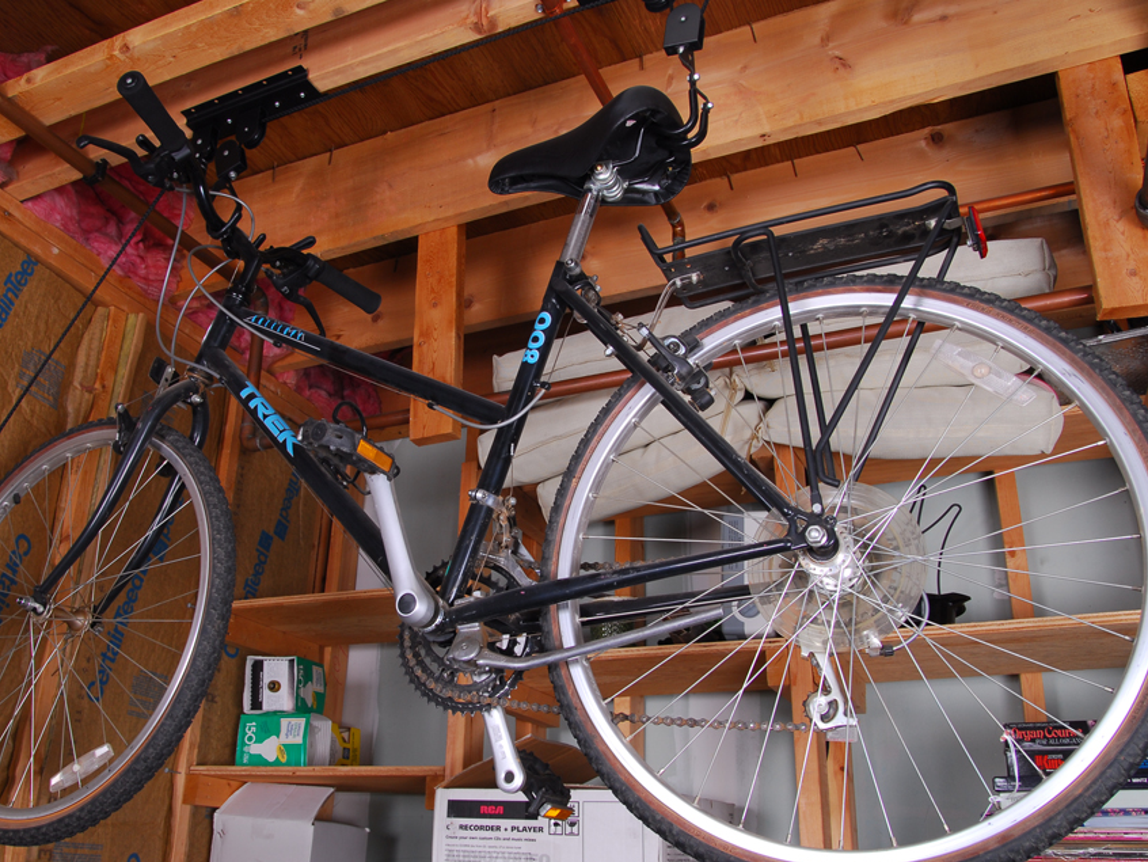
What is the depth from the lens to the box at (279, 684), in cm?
227.4
